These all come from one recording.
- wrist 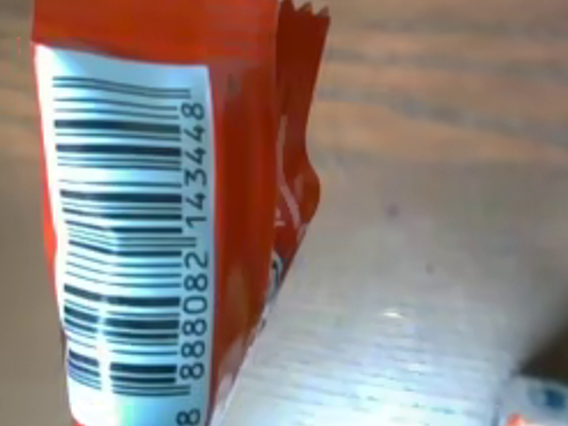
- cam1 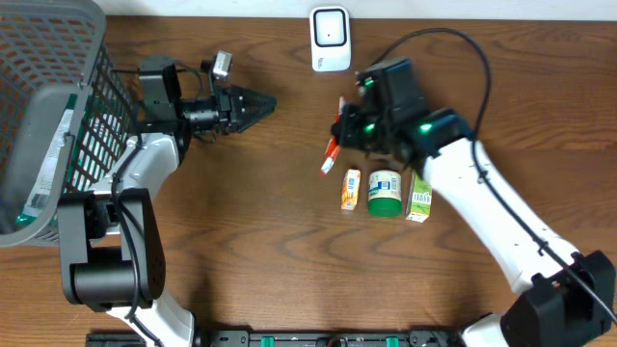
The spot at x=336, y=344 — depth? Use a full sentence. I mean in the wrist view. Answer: The depth at the spot at x=336, y=344 is 0.274 m.
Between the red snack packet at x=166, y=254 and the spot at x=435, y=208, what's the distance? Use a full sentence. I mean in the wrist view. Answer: Between the red snack packet at x=166, y=254 and the spot at x=435, y=208, the distance is 0.210 m.
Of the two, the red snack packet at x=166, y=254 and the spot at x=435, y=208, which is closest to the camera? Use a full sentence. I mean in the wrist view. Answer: Between the spot at x=435, y=208 and the red snack packet at x=166, y=254, the nearer to the camera turns out to be the red snack packet at x=166, y=254.
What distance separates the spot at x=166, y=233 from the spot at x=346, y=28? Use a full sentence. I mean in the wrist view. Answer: The distance from the spot at x=166, y=233 to the spot at x=346, y=28 is 0.222 m.
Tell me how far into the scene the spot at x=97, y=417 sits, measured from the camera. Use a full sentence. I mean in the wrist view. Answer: The spot at x=97, y=417 has a depth from the camera of 0.060 m.
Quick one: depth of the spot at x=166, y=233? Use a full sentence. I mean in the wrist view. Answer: In camera coordinates, the spot at x=166, y=233 has a depth of 0.061 m.
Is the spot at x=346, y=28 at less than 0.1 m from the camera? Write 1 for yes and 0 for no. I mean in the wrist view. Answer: 0
